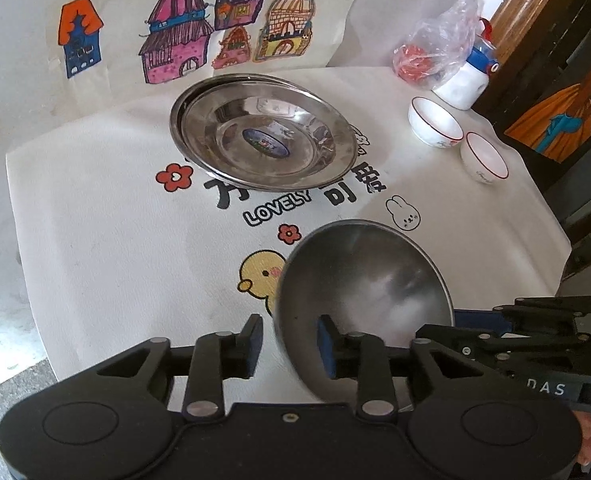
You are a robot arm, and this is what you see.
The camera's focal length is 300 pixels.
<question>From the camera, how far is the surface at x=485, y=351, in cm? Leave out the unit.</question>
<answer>12.4</answer>
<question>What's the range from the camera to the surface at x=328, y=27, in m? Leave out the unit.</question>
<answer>0.336</answer>
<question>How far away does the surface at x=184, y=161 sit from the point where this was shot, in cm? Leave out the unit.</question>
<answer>24.3</answer>
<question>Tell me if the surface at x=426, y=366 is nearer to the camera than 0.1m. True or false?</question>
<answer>True.</answer>
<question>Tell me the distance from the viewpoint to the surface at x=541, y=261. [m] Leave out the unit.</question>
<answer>0.343</answer>
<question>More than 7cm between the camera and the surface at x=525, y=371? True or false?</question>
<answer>True.</answer>
